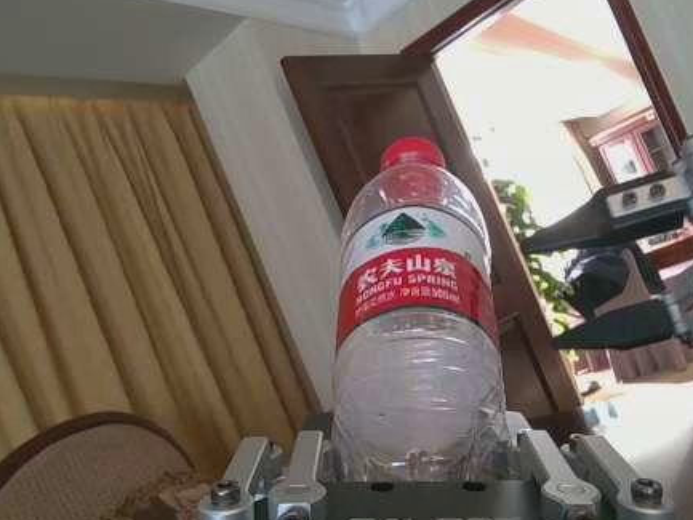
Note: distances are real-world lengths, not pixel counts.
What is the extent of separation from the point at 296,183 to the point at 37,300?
3.400 feet

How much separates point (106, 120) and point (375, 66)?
1.211 meters

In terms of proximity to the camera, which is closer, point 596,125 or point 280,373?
point 596,125

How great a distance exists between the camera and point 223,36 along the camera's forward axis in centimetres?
248.6

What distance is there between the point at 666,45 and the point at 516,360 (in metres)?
1.285

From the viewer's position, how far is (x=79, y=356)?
7.730 feet

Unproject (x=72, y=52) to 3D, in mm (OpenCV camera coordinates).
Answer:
(-943, -719, 2250)

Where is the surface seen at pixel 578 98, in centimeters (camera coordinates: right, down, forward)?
(92.3, -64.2, 247.2)

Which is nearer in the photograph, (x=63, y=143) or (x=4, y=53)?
(x=4, y=53)

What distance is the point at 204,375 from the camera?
2.629 m

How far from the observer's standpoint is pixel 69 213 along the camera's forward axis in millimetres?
2547

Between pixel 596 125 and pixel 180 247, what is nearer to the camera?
pixel 596 125

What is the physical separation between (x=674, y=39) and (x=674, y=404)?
1.891 meters

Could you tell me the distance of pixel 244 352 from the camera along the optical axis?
2.886 metres

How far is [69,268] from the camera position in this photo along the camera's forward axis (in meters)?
2.449

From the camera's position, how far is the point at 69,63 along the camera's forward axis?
7.581 feet

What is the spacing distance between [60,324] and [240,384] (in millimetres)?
818

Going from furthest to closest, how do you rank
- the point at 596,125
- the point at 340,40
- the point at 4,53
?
the point at 340,40 > the point at 596,125 > the point at 4,53

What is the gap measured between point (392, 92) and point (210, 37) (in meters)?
0.740

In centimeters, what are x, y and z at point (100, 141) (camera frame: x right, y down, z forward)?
(-105.0, -50.5, 277.0)

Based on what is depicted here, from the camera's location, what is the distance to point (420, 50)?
2.800 metres

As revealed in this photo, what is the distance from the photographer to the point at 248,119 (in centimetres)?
250.1

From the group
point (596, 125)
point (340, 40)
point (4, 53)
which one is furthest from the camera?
point (340, 40)
